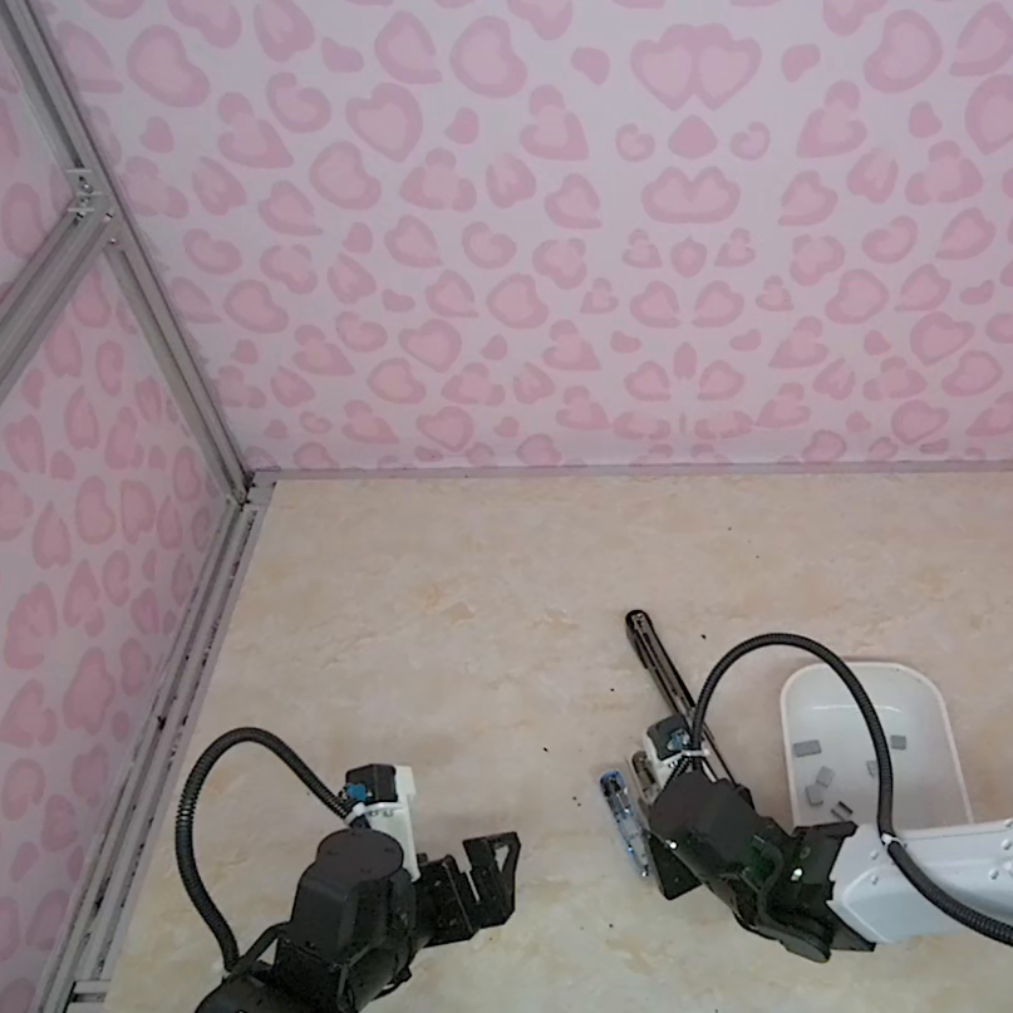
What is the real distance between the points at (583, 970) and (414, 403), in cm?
70.0
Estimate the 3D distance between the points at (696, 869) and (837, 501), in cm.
62.9
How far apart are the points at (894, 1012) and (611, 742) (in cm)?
36.2
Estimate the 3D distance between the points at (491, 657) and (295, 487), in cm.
39.7
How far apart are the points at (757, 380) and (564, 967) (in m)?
0.700
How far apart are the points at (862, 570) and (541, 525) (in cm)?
39.9
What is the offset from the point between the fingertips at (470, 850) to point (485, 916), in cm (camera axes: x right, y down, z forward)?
2.8, 2.3, -9.1
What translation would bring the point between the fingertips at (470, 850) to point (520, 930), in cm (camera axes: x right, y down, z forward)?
3.8, 8.8, 4.6
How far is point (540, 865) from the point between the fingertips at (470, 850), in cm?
11.2
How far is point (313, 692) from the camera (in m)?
1.033
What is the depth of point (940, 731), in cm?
92.3
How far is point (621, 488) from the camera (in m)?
1.219
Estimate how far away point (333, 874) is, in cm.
60.1
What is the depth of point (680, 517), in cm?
119.6
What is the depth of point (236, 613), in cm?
110.8
